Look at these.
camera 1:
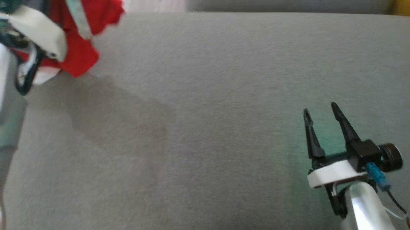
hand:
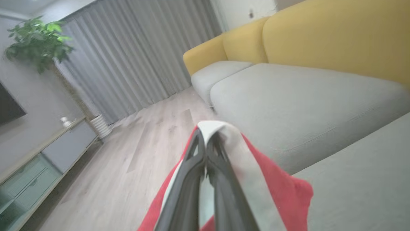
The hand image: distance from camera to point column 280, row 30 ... 1.19 m
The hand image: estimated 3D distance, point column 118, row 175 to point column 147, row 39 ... 2.67 m
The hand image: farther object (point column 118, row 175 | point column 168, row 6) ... point column 168, row 6
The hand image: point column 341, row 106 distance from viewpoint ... 0.56 m
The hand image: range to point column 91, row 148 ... 2.68 m
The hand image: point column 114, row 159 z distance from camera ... 1.90 m
